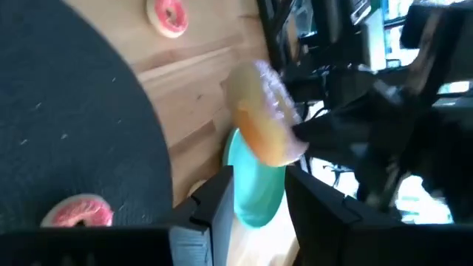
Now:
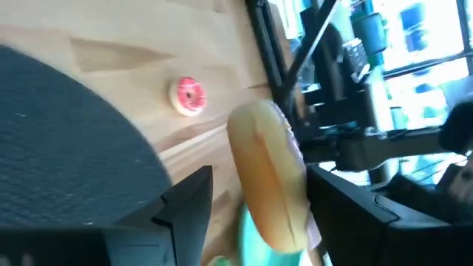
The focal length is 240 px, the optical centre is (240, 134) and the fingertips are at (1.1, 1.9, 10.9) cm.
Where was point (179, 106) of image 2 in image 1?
[159, 24]
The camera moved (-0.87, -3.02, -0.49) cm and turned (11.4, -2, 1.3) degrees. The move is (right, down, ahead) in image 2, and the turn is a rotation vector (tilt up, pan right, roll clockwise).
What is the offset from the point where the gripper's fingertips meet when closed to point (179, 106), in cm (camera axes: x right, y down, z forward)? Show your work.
Match in image 1: (159, 24)
Lens distortion: small
With the camera's turn undone = (159, 24) rotated by (-11.4, 2, -1.3) degrees = (171, 80)
Disparity in y = 80 - 106 = -26 px
Pixels from centre = 80 - 134 = -54 px
Depth = (focal length × move down - pixels from centre × move ahead) / disparity = (240 × (-3.02) - (-54) × (-0.49)) / (-26) = (-724.8 - 26.46) / (-26) = -751.26 / (-26) = 28.9 cm
Right of the camera = (x - centre x) × depth / focal length = (179 - 240) × 28.9 / 240 = -7.3 cm
Down from the camera = (y - centre y) × depth / focal length = (106 - 134) × 28.9 / 240 = -3.4 cm
From the fingertips = (right, down, depth) - fingertips = (-7.3, -3.4, 28.9) - (1.1, 1.9, 10.9) = (-8.4, -5.3, 18.0) cm
If I closed now, would that point be between the fingertips? no
